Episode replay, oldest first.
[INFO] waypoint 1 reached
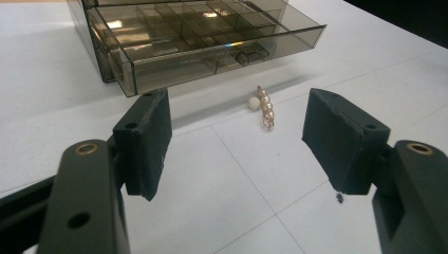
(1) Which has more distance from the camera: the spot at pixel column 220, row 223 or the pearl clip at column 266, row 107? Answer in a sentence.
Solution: Between the pearl clip at column 266, row 107 and the spot at pixel column 220, row 223, the object deeper in the scene is the pearl clip at column 266, row 107.
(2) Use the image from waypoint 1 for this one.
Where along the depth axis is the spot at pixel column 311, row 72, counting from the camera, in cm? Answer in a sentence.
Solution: Along the camera's viewing axis, the spot at pixel column 311, row 72 is 30.3 cm out.
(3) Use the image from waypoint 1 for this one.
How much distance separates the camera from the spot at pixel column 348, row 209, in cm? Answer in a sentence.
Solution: The spot at pixel column 348, row 209 appears at a camera distance of 17.1 cm.
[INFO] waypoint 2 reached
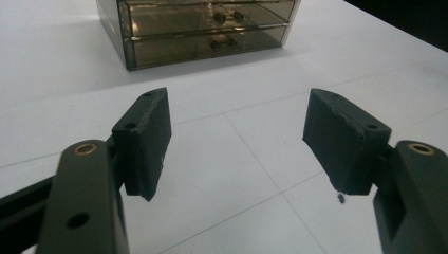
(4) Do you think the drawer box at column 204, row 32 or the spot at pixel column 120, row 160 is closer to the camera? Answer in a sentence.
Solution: Comparing how far the drawer box at column 204, row 32 and the spot at pixel column 120, row 160 are from the camera, the nearer is the spot at pixel column 120, row 160.
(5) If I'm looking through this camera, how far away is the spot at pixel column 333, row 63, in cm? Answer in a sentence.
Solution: The camera's distance to the spot at pixel column 333, row 63 comes out to 34.3 cm.
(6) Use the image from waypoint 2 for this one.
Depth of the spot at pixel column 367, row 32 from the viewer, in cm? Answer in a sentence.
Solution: From where the picture was taken, the spot at pixel column 367, row 32 is about 47.6 cm away.
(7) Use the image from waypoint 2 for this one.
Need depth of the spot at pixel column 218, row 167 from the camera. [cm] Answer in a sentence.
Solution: The z-distance from the camera to the spot at pixel column 218, row 167 is 18.0 cm.
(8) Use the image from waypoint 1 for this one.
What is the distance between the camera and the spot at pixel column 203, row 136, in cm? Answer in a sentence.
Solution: The range from the camera to the spot at pixel column 203, row 136 is 19.6 cm.
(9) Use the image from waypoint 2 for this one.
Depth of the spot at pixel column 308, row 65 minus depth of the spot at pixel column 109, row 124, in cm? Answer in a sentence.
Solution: Depth-wise, the spot at pixel column 308, row 65 exceeds the spot at pixel column 109, row 124 by 13.7 cm.
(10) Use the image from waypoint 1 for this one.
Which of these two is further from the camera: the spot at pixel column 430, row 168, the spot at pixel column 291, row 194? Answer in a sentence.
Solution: Checking the spot at pixel column 430, row 168 against the spot at pixel column 291, row 194, the farther from the camera turns out to be the spot at pixel column 291, row 194.
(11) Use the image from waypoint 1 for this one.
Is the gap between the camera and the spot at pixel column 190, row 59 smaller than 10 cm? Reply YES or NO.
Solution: NO
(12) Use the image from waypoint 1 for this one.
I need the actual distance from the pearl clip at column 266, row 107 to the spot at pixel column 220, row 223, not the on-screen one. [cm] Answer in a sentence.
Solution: Between the pearl clip at column 266, row 107 and the spot at pixel column 220, row 223, the distance is 12.3 cm.
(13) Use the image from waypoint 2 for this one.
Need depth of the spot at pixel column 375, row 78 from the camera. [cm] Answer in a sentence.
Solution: The camera sees the spot at pixel column 375, row 78 at a depth of 33.6 cm.
